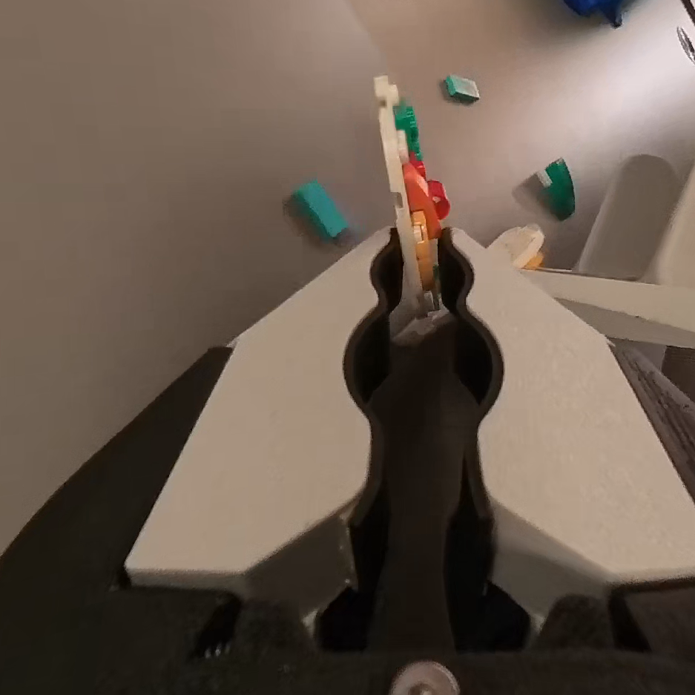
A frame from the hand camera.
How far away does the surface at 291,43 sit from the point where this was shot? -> approximately 17.7 cm
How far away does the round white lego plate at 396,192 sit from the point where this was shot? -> approximately 12.4 cm
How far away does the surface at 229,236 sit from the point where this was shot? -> approximately 14.8 cm
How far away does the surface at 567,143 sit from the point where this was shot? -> approximately 27.4 cm
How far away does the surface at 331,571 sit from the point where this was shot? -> approximately 7.3 cm
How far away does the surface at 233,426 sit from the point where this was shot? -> approximately 8.5 cm
